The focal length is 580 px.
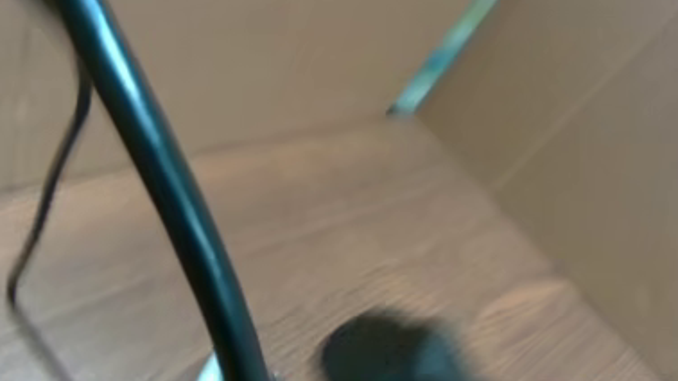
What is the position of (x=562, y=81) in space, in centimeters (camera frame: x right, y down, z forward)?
(33.6, -16.3, 94.6)

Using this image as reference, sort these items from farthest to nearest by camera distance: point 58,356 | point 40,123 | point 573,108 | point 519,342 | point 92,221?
point 573,108 > point 519,342 > point 92,221 > point 40,123 > point 58,356

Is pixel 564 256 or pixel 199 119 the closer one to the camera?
pixel 199 119

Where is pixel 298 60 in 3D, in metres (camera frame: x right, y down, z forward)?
(-0.055, -0.168, 0.773)

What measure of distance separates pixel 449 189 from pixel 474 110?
5.77 inches

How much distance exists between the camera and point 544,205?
0.999m

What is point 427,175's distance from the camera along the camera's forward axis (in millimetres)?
1014

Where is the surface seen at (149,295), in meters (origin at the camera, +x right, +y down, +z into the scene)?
(-0.201, 0.111, 0.595)

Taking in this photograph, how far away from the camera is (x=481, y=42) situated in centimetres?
101.9

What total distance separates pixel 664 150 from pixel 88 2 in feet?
3.085

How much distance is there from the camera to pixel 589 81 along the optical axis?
92.2 cm

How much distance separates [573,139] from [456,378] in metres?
0.739

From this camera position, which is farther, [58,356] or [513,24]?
[513,24]

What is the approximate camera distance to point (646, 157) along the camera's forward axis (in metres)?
0.889

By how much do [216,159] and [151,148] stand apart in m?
0.734

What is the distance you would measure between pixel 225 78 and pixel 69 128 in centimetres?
19.7

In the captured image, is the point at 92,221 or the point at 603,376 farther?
the point at 603,376

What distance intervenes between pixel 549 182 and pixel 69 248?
0.744m

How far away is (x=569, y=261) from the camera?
3.242 ft

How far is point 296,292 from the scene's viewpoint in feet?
2.291

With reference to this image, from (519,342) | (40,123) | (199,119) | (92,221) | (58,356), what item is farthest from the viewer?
(519,342)

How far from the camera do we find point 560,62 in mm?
943

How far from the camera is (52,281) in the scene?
55.1cm
